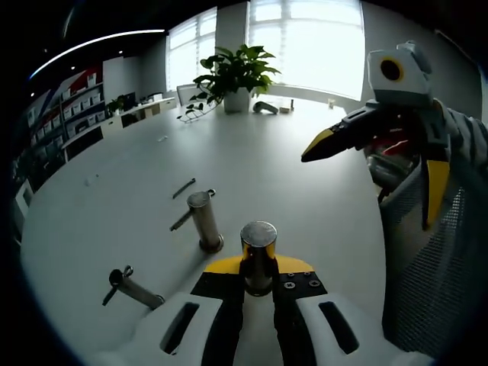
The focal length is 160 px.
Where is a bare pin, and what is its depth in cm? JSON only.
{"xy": [258, 238], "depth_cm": 8.6}
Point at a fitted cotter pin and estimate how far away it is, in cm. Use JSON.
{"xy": [181, 222], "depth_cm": 11.0}
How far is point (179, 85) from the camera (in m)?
2.890
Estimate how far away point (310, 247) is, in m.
0.161
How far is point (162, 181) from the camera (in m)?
0.252
